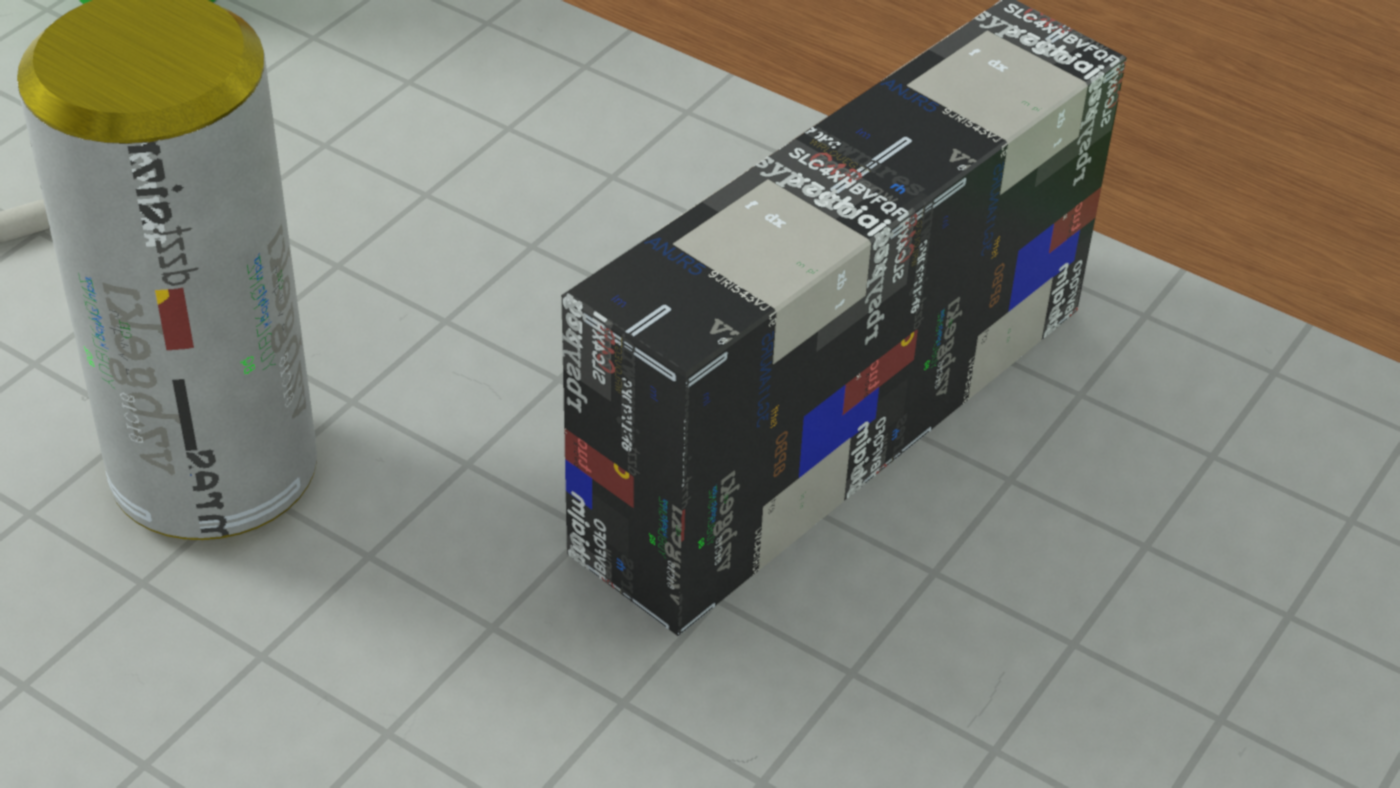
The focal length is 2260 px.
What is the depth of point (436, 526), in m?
0.574
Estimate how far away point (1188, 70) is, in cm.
211.7
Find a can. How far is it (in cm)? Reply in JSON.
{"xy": [174, 259], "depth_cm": 49.9}
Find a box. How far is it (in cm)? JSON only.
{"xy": [829, 308], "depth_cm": 52.2}
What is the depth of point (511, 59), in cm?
71.6
